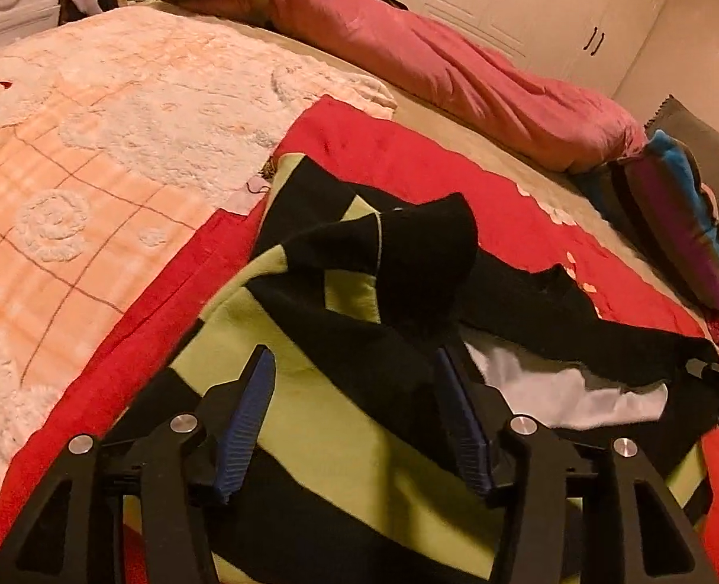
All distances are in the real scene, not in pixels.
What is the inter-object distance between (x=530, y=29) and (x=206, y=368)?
2.780 meters

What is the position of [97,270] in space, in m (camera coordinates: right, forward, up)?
(-0.151, 0.172, 0.010)

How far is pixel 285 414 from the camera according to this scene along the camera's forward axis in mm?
128

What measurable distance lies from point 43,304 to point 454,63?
2.542ft

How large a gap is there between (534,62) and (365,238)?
2.731 meters

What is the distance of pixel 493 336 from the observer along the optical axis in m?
0.201

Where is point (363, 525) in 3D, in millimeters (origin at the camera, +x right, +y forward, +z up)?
(2, 108, -81)

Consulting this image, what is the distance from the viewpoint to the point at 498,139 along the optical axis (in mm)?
673

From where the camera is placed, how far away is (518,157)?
680mm

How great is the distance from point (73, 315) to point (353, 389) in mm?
151

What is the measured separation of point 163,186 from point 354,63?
0.602 meters

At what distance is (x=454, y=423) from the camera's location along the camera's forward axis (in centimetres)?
9.2

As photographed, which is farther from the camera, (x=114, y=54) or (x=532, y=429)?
(x=114, y=54)

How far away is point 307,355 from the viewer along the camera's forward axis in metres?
0.140

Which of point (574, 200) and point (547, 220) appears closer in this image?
point (547, 220)

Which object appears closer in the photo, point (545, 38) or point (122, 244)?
point (122, 244)

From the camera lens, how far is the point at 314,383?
137 millimetres

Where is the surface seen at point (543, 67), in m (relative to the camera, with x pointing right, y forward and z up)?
(1.343, 2.008, 1.581)

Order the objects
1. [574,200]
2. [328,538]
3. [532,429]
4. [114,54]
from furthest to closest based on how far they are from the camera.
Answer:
[574,200] > [114,54] > [328,538] > [532,429]

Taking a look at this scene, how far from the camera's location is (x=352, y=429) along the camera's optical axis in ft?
0.428

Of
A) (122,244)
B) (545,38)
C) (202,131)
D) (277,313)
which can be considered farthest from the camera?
(545,38)

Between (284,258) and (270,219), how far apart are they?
58 mm

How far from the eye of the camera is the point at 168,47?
15.93 inches
